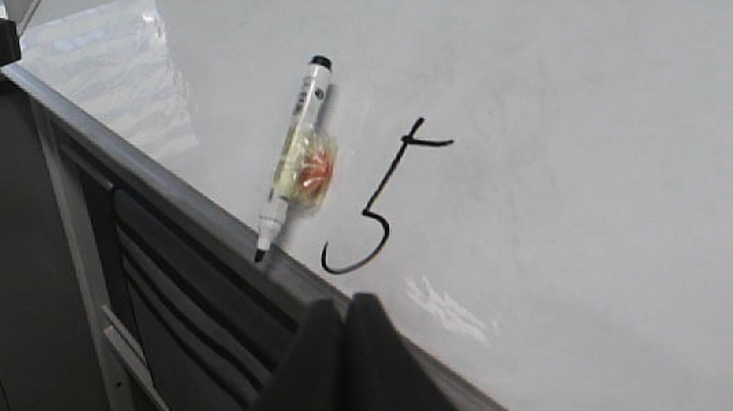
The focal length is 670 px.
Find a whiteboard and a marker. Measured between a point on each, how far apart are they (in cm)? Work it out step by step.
Whiteboard: pixel (571, 8), depth ~ 33.4 cm
Marker: pixel (311, 96), depth ~ 39.7 cm
Gap across the image ~ 13.7 cm
Depth gap = 39.7 - 33.4 = 6.3 cm
Distance = sqrt(gap across the image**2 + depth gap**2) = sqrt(13.7**2 + 6.3**2) = 15.1 cm
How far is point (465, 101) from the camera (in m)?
0.35
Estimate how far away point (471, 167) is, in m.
0.34
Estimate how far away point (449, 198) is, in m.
0.34
